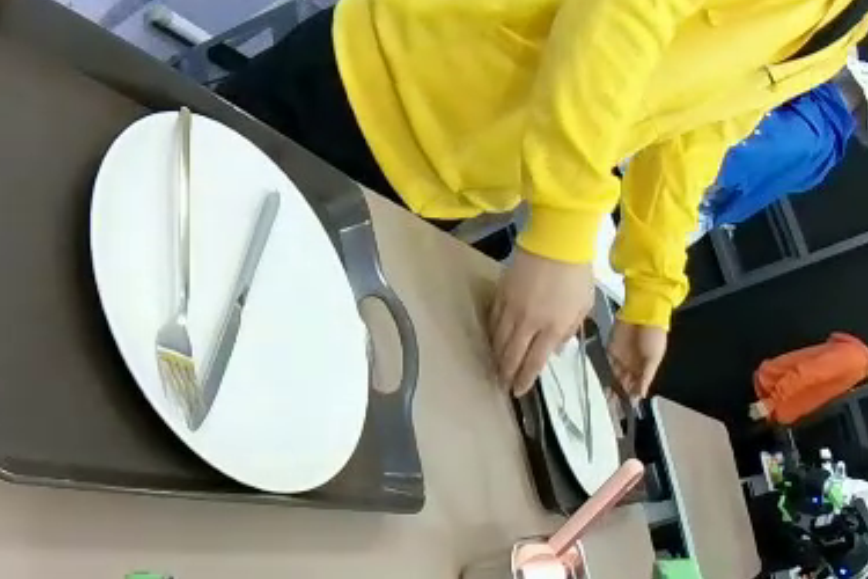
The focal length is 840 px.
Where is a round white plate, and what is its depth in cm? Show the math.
Pixel: (288, 418)
Endpoints: (144, 118), (311, 487)
Span in pixels = sqrt((311 - 144)**2 + (487 - 118)**2) = 405 px
True span ~ 25.0 cm
Distance from the camera = focal length * true span / span in pixels = 840 * 25.0 / 405 = 51.9 cm
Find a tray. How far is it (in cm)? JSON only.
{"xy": [49, 411], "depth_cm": 38.6}
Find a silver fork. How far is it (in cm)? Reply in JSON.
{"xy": [174, 343], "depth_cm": 46.3}
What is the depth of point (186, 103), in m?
0.534
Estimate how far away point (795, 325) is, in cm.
408.7
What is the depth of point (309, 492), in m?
0.539
